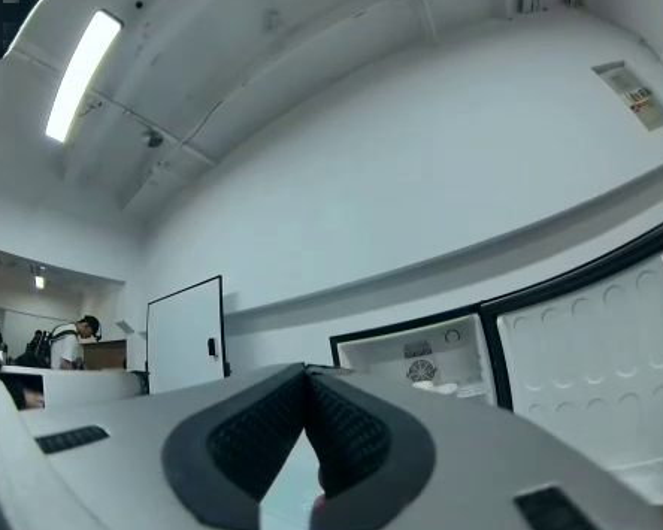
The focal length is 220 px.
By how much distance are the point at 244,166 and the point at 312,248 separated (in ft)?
3.689

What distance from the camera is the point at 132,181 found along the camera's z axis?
203.1 cm

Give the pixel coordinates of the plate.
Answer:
(433, 388)

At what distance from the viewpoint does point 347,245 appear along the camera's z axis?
1.195 metres

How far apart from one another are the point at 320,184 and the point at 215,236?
1.010 m

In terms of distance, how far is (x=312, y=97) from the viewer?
1.601m

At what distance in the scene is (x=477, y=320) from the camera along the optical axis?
480 mm

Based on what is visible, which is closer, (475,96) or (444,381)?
(444,381)

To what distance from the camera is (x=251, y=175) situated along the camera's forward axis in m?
1.692

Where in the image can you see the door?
(593, 354)

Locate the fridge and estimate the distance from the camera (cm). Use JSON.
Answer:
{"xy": [417, 350], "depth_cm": 70.1}

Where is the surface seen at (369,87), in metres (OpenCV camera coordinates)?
(0.307, -1.271, 1.368)

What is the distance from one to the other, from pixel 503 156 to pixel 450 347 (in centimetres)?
95.6

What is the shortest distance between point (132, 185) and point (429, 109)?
3.222m

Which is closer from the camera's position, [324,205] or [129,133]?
[324,205]

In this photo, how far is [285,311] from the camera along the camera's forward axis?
56.84 inches

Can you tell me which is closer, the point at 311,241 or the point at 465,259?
the point at 465,259

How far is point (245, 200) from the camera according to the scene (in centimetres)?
164.8

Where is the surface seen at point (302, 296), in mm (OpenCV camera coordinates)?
(-161, 177, 1250)

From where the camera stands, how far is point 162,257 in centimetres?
213.6
